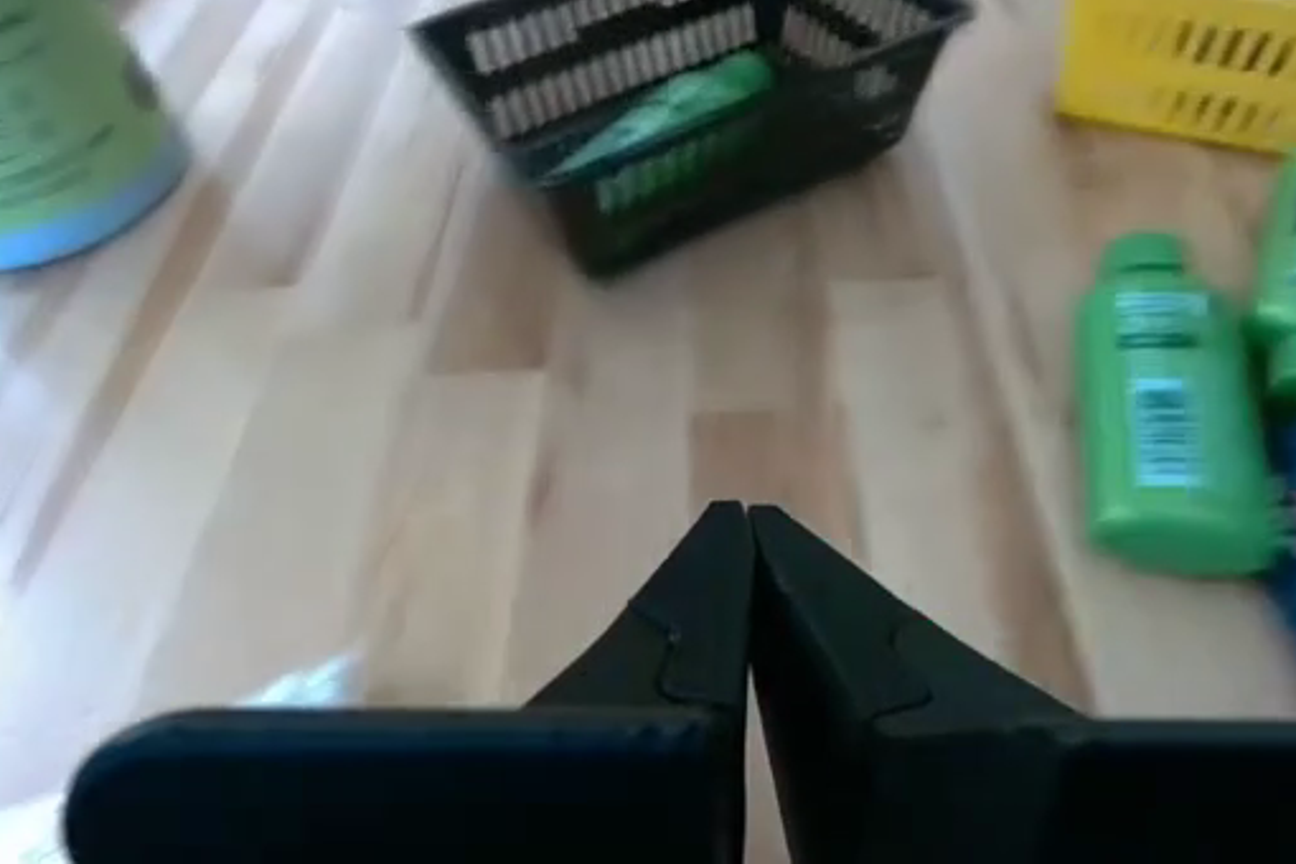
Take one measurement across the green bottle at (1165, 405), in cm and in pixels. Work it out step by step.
True span ≈ 3.9 cm
Edges: (1081, 411), (1254, 400)
Apparent span = sqrt((1254 - 1081)^2 + (411 - 400)^2) = 173 px
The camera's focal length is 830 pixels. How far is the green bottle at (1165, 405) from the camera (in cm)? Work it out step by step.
Distance = focal length * true span / apparent span = 830 * 3.9 / 173 = 18.7 cm
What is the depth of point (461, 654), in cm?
19.6
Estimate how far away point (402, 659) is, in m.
0.196
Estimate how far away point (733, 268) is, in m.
0.270
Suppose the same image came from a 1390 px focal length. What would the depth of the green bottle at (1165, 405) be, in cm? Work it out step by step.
Distance = focal length * true span / apparent span = 1390 * 3.9 / 173 = 31.3 cm
